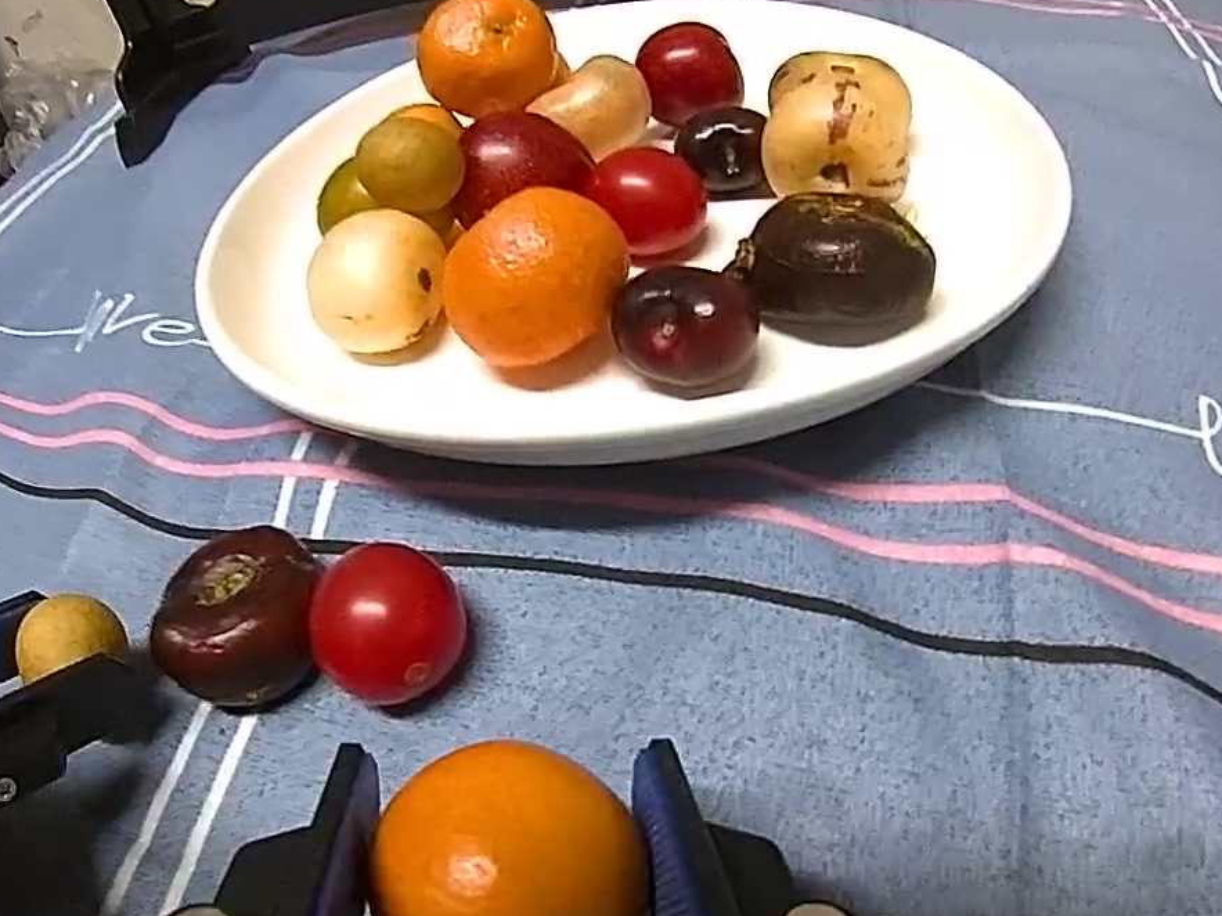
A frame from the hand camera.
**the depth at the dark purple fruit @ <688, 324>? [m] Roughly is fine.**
Approximately 0.17 m

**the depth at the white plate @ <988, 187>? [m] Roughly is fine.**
Approximately 0.19 m

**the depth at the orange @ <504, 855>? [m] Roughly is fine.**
Approximately 0.10 m

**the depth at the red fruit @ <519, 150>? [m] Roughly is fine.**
Approximately 0.21 m

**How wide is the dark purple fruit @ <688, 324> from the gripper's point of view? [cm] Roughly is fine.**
Approximately 3 cm

